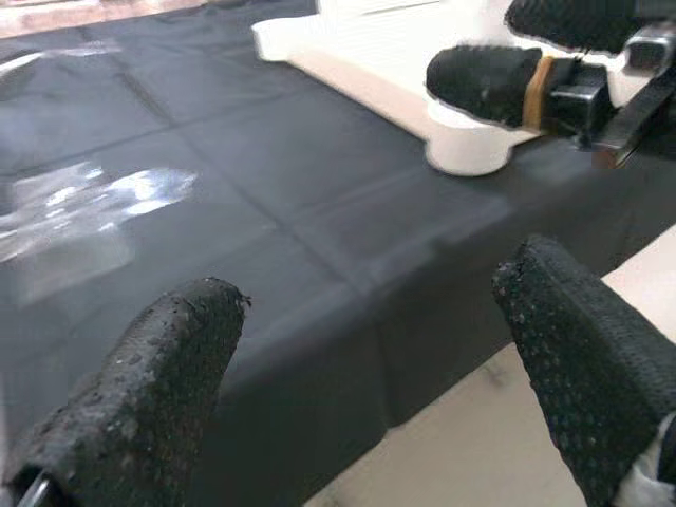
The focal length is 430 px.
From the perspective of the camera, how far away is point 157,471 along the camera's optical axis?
6.3 centimetres

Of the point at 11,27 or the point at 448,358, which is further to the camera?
the point at 11,27

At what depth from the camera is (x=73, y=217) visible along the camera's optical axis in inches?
9.56

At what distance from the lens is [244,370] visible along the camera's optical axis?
162 mm

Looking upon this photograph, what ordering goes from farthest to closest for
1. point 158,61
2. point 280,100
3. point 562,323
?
point 158,61 → point 280,100 → point 562,323

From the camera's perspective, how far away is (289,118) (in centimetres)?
35.0

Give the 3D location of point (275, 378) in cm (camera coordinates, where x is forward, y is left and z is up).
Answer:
(16.6, 2.6, -5.0)

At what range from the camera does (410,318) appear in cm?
20.1

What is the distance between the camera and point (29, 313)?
187 millimetres

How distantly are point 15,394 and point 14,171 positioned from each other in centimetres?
20.8

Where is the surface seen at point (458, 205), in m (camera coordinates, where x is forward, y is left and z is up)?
(0.240, -0.065, 0.025)

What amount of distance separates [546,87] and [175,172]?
0.228m

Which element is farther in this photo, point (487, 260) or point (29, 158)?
point (29, 158)

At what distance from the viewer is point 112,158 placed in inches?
11.98

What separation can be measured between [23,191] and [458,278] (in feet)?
0.895

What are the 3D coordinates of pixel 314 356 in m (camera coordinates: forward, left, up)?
(0.176, 0.012, -0.044)

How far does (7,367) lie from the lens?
6.43 inches

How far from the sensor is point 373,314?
0.186 meters

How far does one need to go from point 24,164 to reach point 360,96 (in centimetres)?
26.2

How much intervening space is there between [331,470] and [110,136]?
11.68 inches

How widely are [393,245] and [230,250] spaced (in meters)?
0.082

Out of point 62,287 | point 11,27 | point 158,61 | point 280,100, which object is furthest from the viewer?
point 11,27

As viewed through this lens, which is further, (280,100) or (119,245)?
(280,100)
